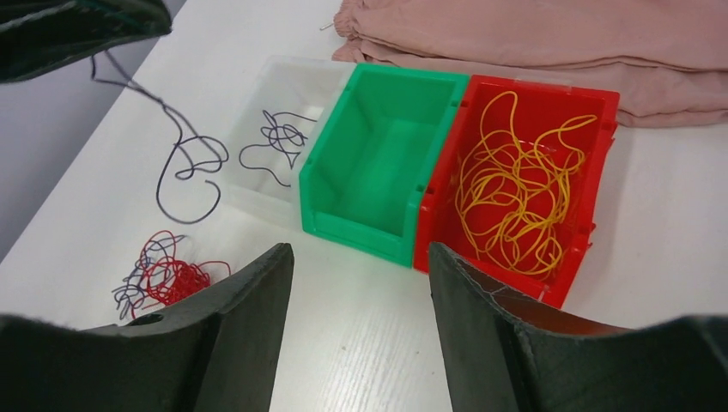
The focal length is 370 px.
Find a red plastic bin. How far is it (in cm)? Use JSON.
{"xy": [549, 103], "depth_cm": 31.4}
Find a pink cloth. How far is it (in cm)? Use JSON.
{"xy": [640, 47], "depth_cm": 36.1}
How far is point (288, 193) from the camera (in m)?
0.440
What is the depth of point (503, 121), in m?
0.343
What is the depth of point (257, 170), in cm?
45.4
